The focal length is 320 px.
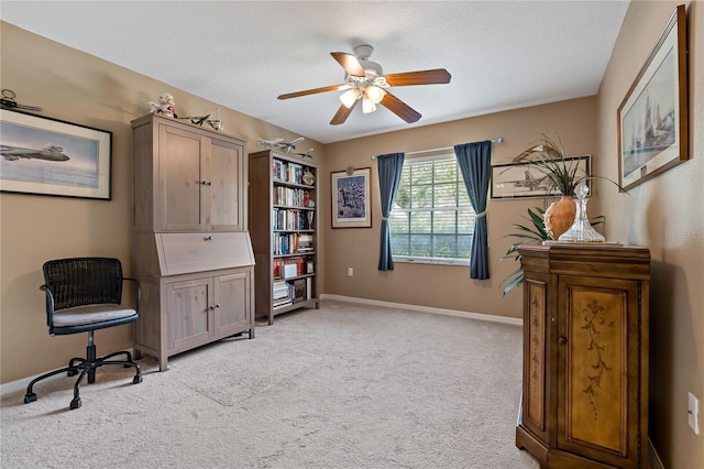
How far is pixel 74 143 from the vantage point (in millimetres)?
2504

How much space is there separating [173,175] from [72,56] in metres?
1.14

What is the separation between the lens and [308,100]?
356 centimetres

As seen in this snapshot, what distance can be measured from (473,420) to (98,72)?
12.4 feet

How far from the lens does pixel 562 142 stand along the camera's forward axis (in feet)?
11.6

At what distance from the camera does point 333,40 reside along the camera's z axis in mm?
2406

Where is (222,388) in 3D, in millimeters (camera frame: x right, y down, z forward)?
(-903, 1072, 2246)

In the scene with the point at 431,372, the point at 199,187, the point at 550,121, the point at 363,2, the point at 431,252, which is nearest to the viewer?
the point at 363,2

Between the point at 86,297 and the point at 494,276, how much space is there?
4.01 m

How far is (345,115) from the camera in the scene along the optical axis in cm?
291

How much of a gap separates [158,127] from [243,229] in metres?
1.21

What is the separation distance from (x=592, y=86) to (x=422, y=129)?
73.0 inches

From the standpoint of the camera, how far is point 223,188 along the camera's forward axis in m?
3.19

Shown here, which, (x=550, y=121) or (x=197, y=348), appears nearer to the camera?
(x=197, y=348)

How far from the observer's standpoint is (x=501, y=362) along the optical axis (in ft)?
8.71

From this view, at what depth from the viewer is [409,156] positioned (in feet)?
14.7

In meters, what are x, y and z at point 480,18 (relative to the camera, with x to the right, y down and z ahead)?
(0.86, -1.45, 2.16)

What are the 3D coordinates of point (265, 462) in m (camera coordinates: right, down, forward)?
(-0.40, 1.07, 1.51)

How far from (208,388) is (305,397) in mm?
716

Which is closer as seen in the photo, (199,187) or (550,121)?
(199,187)

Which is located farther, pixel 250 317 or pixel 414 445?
pixel 250 317

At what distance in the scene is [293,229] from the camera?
4.27 metres

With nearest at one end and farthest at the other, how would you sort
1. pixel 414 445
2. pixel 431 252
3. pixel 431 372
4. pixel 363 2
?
pixel 414 445 < pixel 363 2 < pixel 431 372 < pixel 431 252
